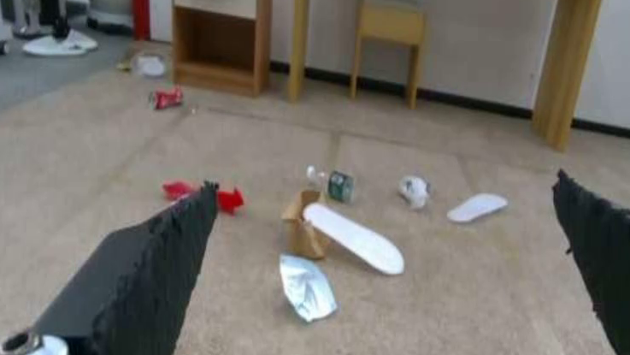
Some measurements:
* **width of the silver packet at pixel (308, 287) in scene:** 0.097 m
